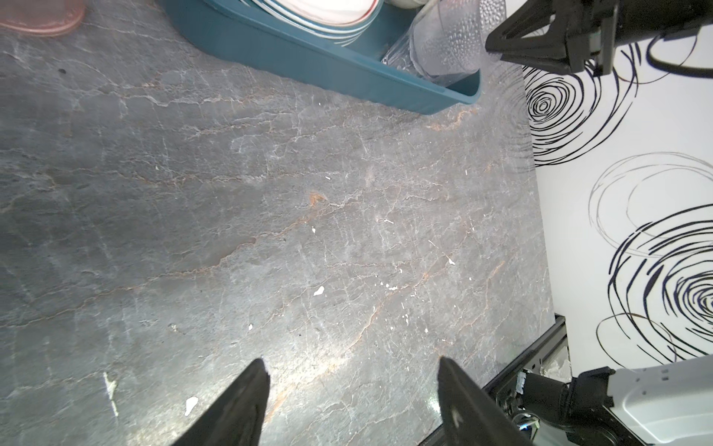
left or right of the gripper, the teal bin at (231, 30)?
Left for the teal bin at (231, 30).
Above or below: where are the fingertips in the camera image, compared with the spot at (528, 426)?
The fingertips appear above the spot at (528, 426) in the camera image.
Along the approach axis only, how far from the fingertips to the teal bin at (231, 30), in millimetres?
132 millimetres more.
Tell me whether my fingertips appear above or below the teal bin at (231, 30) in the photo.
In the photo, the fingertips are below the teal bin at (231, 30).
